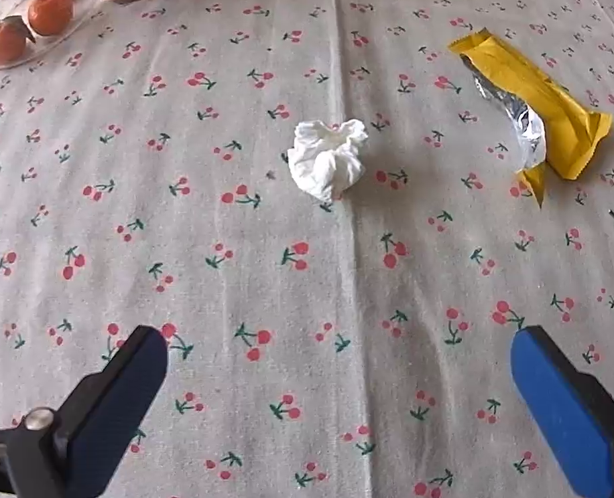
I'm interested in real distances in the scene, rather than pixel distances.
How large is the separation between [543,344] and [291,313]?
10.9 centimetres

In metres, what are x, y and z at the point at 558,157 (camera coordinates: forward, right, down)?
(0.214, 0.153, -0.054)

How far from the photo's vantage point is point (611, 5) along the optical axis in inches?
12.27

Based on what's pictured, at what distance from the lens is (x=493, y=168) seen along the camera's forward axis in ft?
0.709

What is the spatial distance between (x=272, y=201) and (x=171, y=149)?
6.5cm

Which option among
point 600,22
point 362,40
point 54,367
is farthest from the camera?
point 600,22

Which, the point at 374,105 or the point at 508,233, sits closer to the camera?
the point at 508,233

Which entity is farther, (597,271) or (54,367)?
(597,271)

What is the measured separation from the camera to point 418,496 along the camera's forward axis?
0.483ft

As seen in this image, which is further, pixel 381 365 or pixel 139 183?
pixel 139 183

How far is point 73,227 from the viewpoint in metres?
0.189

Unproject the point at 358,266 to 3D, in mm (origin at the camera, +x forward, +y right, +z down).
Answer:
(187, 23, 8)

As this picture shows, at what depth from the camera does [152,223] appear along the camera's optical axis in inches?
7.55

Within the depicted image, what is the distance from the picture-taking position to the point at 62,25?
0.246 meters

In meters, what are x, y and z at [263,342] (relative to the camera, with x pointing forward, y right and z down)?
(0.172, -0.019, 0.040)

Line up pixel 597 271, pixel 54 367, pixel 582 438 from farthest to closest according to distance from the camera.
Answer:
pixel 597 271
pixel 54 367
pixel 582 438

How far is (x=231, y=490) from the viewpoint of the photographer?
14.6cm

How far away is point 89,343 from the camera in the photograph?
16.8 cm

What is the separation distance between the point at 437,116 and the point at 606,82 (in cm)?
18.2

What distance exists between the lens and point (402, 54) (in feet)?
0.819

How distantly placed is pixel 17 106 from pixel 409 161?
262 millimetres

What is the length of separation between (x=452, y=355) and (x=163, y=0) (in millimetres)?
311
